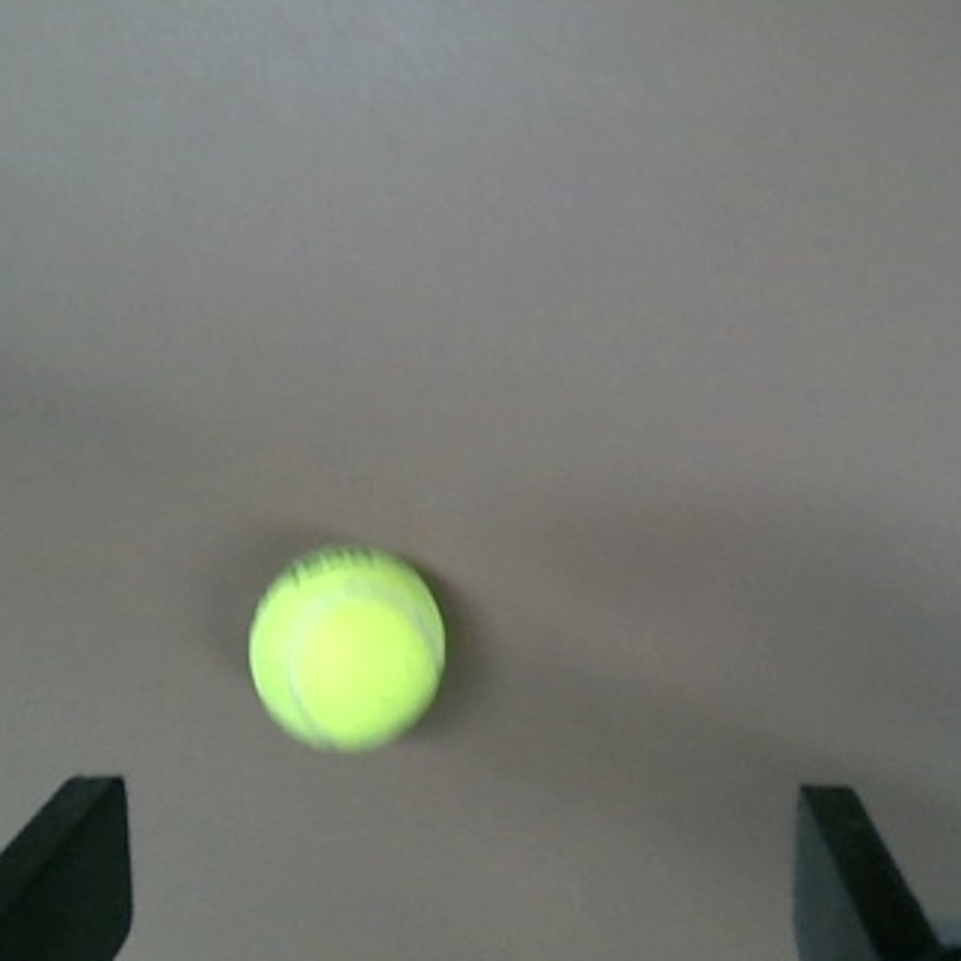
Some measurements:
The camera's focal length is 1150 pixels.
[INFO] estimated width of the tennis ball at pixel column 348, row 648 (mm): 70
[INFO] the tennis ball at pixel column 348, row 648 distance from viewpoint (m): 0.390
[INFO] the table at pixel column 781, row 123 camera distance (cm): 40.9
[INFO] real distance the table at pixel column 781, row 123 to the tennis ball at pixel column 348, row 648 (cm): 23.8
